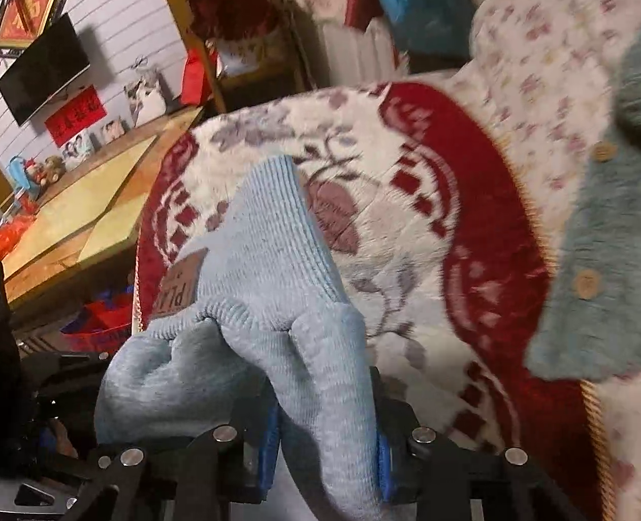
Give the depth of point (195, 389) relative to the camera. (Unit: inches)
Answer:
The camera is 4 in from point (195, 389).
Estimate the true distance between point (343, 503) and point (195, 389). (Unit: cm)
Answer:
Somewhere around 6 cm.
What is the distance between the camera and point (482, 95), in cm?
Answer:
It's about 44 cm away.
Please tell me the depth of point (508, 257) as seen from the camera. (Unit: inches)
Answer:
About 11 in.
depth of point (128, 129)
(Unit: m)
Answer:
Maybe 1.51 m.
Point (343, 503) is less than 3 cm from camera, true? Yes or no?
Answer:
No
